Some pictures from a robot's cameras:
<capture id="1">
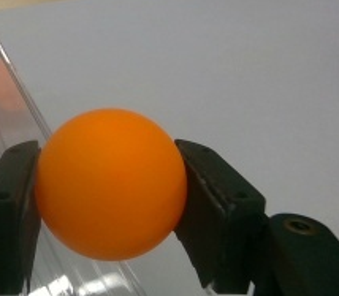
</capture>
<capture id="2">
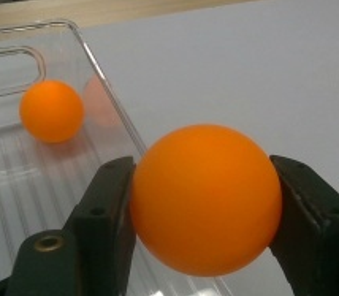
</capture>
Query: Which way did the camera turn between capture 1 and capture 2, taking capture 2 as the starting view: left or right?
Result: right
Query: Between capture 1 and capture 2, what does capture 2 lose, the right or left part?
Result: right
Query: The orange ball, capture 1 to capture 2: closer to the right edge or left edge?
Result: right edge
